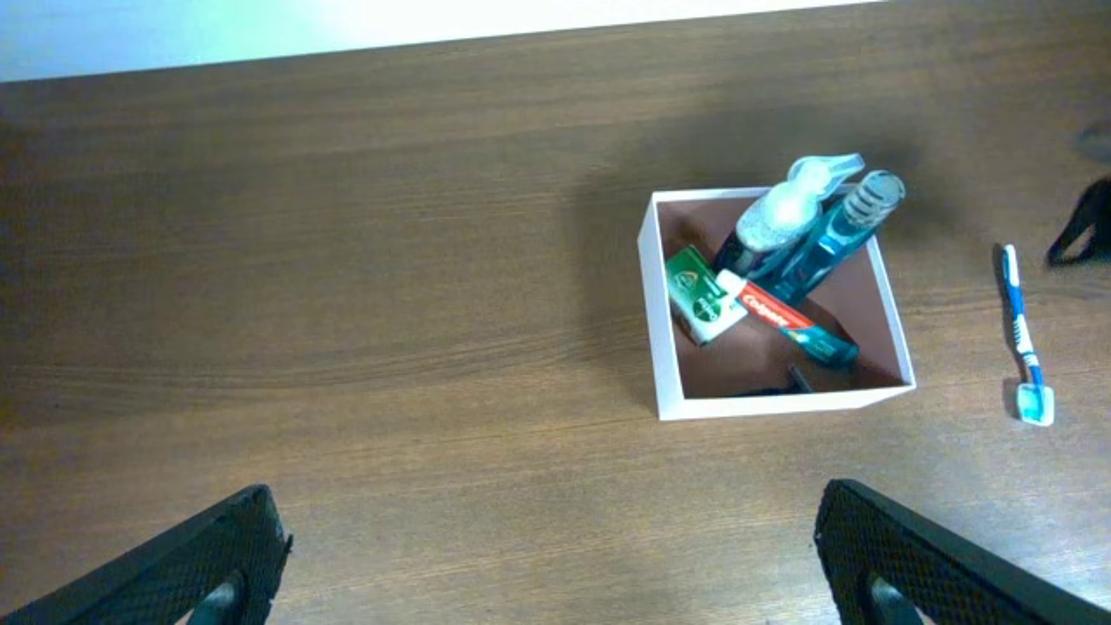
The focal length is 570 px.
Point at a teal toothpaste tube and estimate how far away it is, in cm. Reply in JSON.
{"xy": [835, 353], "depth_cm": 52.7}
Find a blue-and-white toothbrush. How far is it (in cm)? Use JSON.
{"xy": [1035, 393], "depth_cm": 53.3}
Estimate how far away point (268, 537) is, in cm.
9.2
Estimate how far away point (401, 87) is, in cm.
66.2
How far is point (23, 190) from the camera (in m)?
0.613
